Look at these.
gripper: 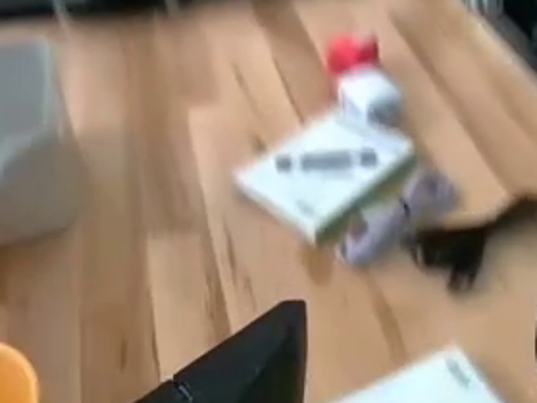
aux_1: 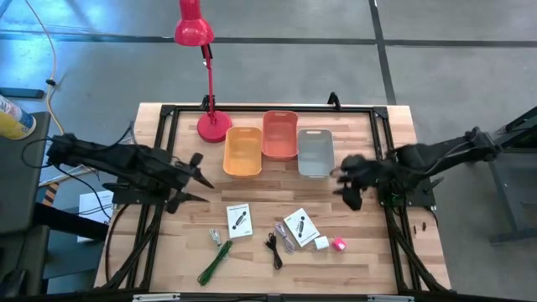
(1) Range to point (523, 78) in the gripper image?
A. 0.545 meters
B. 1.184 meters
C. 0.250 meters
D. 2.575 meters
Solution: A
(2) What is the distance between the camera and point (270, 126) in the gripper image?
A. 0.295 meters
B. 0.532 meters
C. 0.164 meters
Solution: B
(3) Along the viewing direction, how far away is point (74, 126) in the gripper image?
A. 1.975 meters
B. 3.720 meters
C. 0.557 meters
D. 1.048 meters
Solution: C
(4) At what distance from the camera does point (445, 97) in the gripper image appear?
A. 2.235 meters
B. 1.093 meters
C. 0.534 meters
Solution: C
